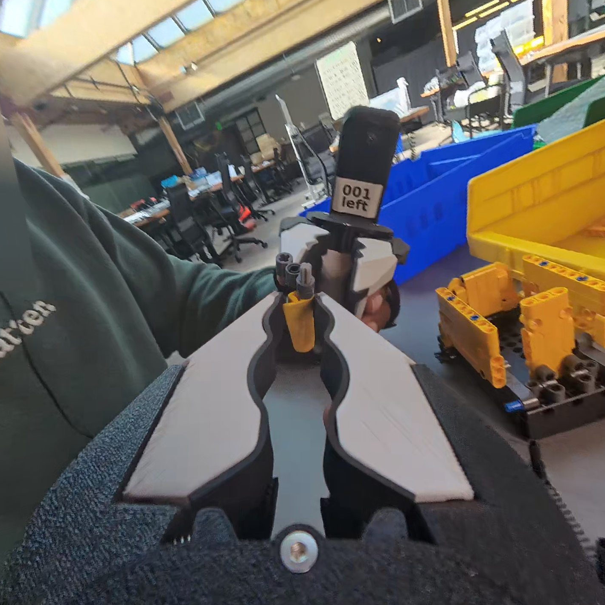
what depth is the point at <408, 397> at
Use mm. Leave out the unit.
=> 82
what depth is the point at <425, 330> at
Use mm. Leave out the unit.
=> 339
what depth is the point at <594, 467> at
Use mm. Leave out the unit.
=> 174
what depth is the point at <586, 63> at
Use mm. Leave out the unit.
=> 3033
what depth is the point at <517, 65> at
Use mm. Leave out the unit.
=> 2796
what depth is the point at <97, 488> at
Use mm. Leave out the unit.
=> 61
